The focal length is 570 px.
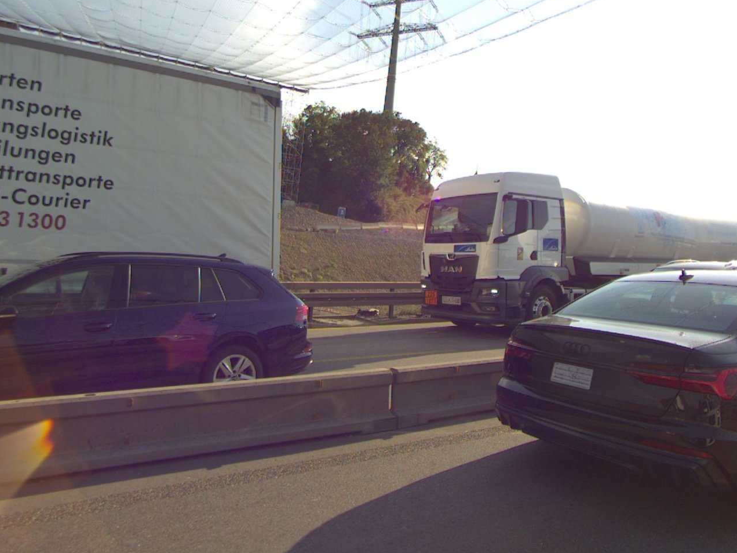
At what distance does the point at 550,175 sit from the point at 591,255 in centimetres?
251

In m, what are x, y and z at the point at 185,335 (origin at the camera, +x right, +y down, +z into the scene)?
(-1.68, 0.52, 5.15)

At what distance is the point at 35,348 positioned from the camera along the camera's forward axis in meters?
4.44

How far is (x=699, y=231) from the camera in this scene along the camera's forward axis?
1618 cm

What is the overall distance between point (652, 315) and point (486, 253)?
24.8 ft

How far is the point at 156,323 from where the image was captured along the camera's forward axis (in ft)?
16.5

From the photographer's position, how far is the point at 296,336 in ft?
19.7

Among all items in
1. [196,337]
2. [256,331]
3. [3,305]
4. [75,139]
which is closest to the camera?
[3,305]

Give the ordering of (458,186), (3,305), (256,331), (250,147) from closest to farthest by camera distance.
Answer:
(3,305)
(256,331)
(250,147)
(458,186)

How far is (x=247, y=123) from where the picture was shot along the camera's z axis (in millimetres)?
8262

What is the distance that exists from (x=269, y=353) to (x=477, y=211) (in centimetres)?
936

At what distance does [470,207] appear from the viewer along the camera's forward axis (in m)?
13.9

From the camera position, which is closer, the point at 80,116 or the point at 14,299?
the point at 14,299

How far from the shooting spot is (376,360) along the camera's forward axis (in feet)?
26.2

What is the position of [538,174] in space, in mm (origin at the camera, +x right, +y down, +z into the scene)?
(3568, -2062, 12268)

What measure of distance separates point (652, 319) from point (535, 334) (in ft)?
3.69

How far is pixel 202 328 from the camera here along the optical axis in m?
5.35

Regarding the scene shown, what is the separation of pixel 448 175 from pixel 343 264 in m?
63.7

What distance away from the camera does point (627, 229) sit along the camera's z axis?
14.3 m

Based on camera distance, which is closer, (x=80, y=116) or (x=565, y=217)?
(x=80, y=116)

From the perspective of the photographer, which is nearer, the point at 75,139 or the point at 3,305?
the point at 3,305

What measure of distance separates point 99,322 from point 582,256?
444 inches

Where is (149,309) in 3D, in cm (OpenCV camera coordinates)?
(-200, 29, 510)
